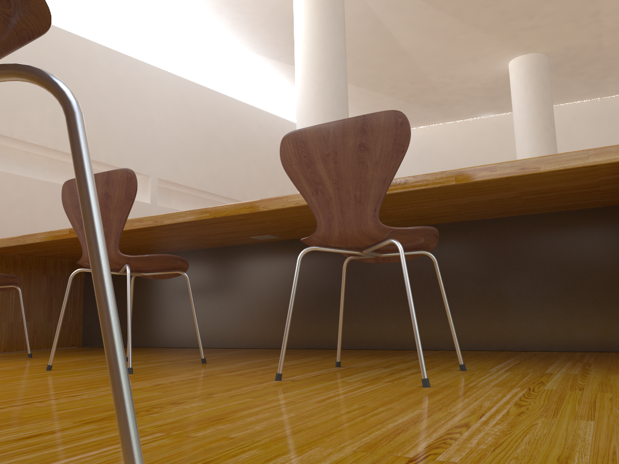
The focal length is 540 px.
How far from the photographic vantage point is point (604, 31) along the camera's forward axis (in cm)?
562

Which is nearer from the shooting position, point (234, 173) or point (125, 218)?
point (125, 218)

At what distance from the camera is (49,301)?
3.31 m

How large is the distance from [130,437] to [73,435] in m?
0.58

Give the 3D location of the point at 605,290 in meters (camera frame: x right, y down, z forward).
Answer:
(1.14, 0.22, 2.06)

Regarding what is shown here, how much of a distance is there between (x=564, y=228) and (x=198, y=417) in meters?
1.75

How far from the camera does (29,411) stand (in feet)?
3.50

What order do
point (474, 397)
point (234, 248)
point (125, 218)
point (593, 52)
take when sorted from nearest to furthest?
point (474, 397), point (125, 218), point (234, 248), point (593, 52)

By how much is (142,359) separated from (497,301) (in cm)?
152

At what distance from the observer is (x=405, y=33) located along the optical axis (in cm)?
563

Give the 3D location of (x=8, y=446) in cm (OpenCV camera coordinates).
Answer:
(-43, 31, 77)

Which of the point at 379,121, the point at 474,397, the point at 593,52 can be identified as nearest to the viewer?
the point at 474,397

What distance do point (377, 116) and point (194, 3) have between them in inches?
168

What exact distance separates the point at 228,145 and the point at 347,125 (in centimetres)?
478

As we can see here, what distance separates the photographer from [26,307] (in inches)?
125

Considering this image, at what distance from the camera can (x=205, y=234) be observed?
8.29 feet

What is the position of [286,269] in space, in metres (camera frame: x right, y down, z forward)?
(-0.12, 0.20, 2.78)

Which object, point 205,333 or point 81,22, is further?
point 81,22

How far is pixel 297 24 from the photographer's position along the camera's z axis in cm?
438

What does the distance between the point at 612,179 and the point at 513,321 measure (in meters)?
0.78

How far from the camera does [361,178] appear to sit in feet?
4.62

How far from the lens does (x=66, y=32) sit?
429 centimetres
